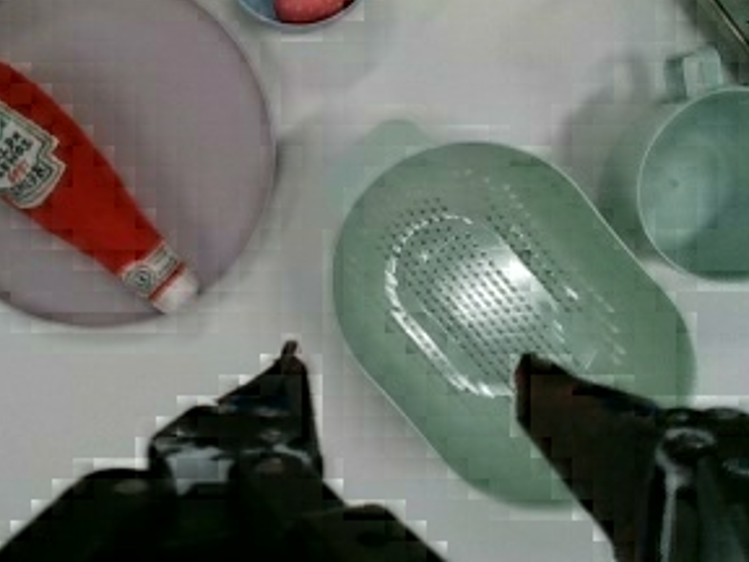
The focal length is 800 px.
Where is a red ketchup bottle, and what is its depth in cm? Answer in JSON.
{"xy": [55, 183], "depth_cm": 50.6}
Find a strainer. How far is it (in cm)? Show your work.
Pixel: (503, 316)
Edge pixels: (397, 404), (606, 224)
Apparent size = √((606 − 397)² + (404 − 224)²) = 276 px
Actual size ≈ 18.0 cm
Depth = focal length × actual size ÷ apparent size = 800 × 18.0 ÷ 276 = 52.2 cm
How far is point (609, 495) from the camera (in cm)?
13.8
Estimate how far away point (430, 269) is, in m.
0.563
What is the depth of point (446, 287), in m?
0.563
